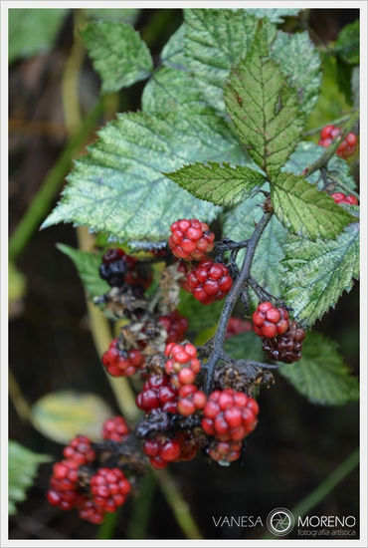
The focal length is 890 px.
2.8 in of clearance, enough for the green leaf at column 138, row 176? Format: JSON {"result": true}
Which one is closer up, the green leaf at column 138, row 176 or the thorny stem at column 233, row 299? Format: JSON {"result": "thorny stem"}
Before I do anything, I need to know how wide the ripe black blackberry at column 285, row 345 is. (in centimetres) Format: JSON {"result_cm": 1.1}
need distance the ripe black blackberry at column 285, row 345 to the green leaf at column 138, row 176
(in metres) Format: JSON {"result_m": 0.074}
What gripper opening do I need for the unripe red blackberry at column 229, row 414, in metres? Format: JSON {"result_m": 0.013}
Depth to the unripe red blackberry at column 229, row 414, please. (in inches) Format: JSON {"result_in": 8.0}
